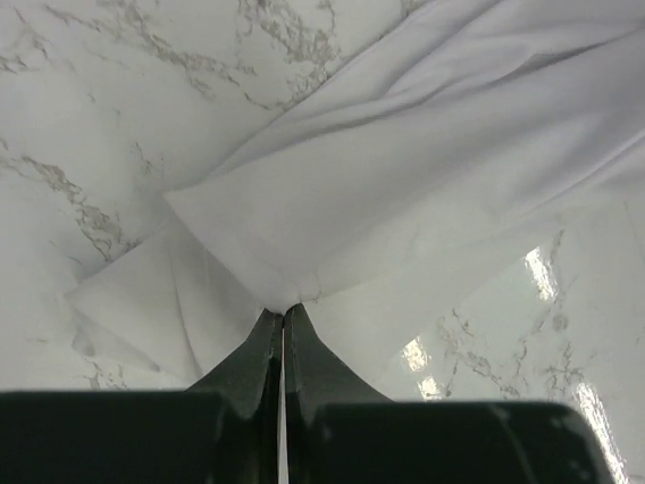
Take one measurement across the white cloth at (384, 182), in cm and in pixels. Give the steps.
True size: about 15.8 cm
Opposite edges: (319, 89), (464, 295)
Size in pixels = sqrt((464 - 319)^2 + (295 - 89)^2) = 252 px
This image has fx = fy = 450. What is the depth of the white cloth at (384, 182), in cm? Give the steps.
Distance = focal length * true size / size in pixels = 450 * 15.8 / 252 = 28.2 cm
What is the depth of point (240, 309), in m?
0.262
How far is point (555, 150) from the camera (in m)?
0.264
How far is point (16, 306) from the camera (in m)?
0.248
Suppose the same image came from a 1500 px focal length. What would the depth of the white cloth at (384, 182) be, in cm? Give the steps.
Distance = focal length * true size / size in pixels = 1500 * 15.8 / 252 = 94.0 cm
